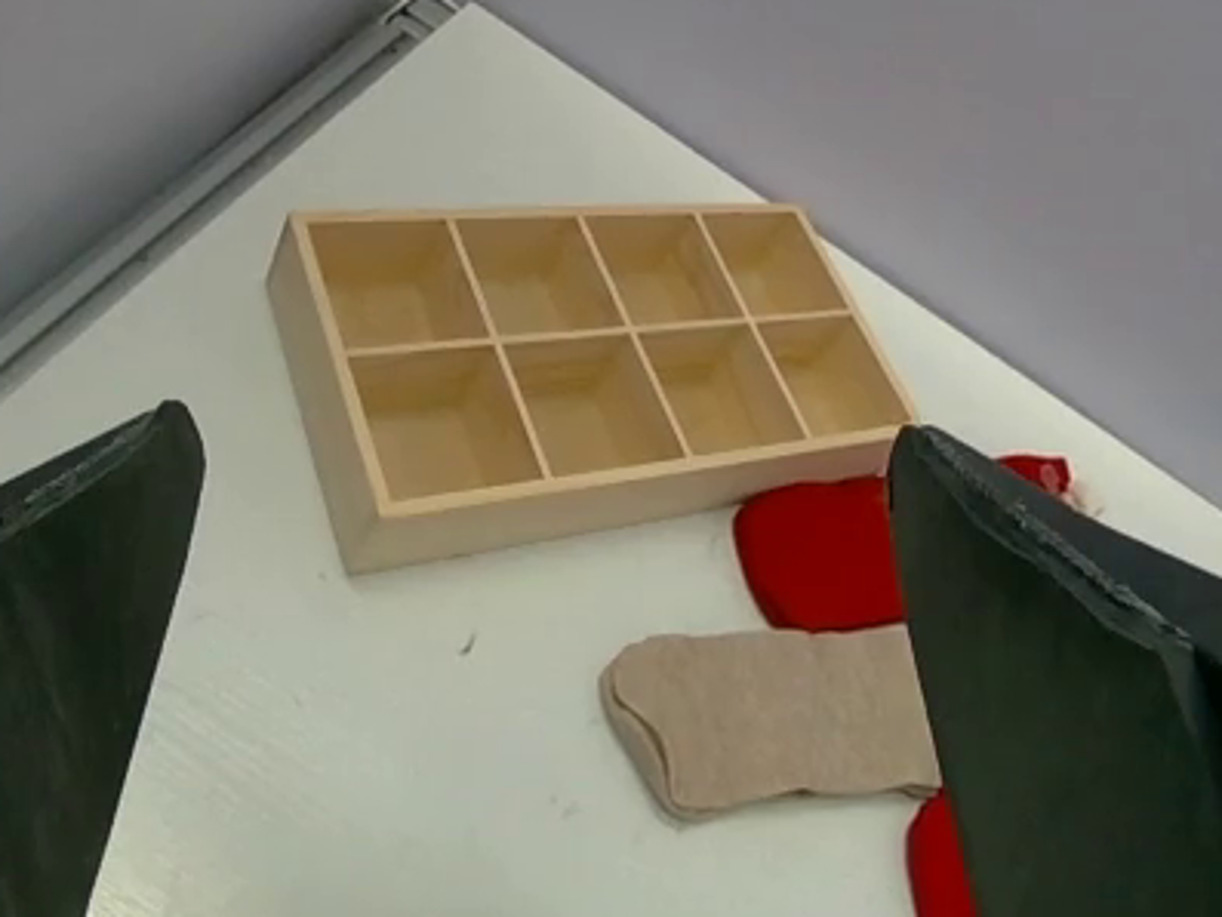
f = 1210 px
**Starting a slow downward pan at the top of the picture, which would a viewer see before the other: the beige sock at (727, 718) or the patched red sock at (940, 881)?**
the beige sock

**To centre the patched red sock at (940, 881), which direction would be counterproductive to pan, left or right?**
left

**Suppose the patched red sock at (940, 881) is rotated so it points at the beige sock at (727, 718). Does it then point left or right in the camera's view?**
left

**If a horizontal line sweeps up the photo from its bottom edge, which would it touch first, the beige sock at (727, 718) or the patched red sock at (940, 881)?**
the patched red sock

